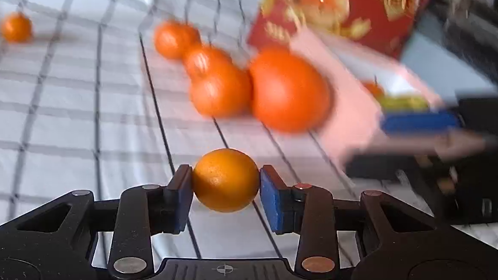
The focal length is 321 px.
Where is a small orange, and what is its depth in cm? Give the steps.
Location: (226, 180)
Edges: (224, 148), (227, 212)
Size in pixels = √((227 − 224)² + (212 − 148)²) = 64 px
True size ≈ 2.8 cm
Depth = focal length × true size / size in pixels = 321 × 2.8 / 64 = 14.0 cm
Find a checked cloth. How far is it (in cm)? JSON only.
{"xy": [52, 111], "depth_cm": 20.2}
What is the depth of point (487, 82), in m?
0.353
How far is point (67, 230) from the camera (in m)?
0.068
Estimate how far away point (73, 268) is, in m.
0.055
